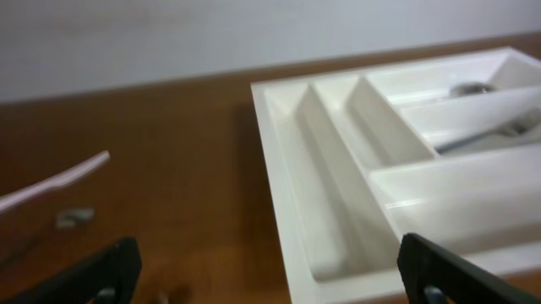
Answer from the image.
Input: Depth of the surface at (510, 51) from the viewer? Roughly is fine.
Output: 44 cm
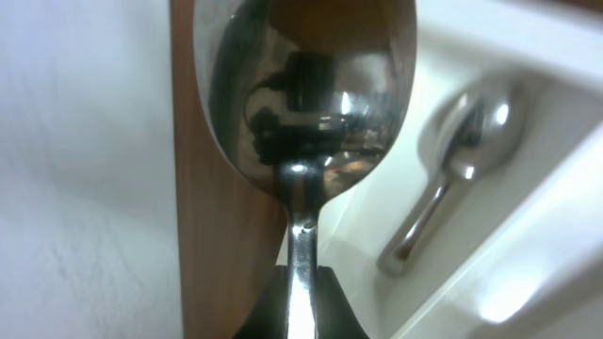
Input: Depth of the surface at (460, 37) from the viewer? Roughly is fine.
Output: 13 cm
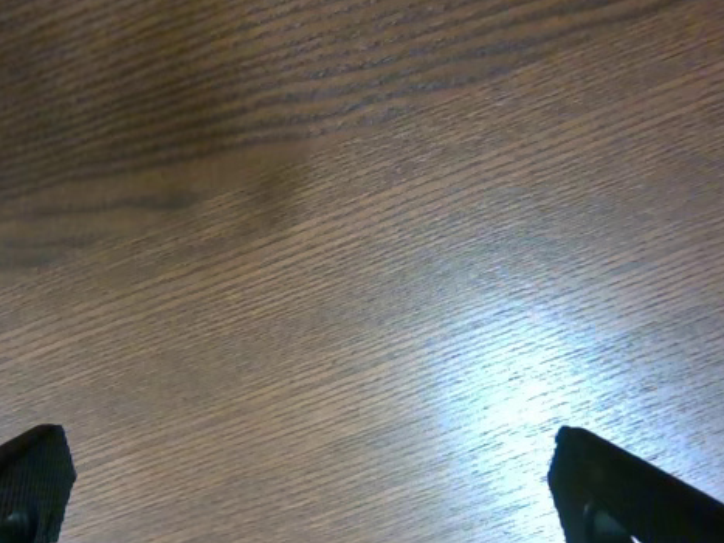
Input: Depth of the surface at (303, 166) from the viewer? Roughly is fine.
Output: 16 cm
